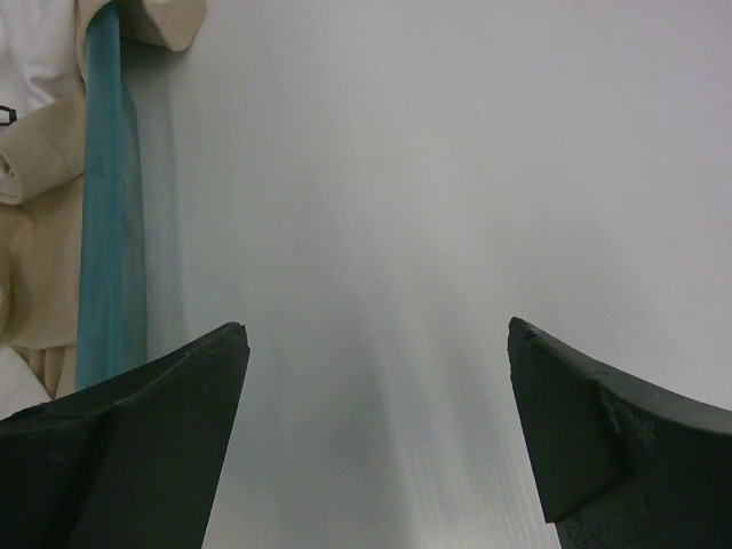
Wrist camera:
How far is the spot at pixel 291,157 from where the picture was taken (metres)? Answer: It's about 0.292 m away.
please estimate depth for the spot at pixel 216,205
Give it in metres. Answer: Somewhere near 0.281 m.
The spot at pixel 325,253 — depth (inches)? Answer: Its depth is about 10.4 in.
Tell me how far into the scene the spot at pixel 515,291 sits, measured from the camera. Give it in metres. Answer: I'd say 0.249 m.
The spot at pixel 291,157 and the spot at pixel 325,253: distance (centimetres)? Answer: 7.5 cm
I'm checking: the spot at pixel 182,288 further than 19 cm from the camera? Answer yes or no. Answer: Yes
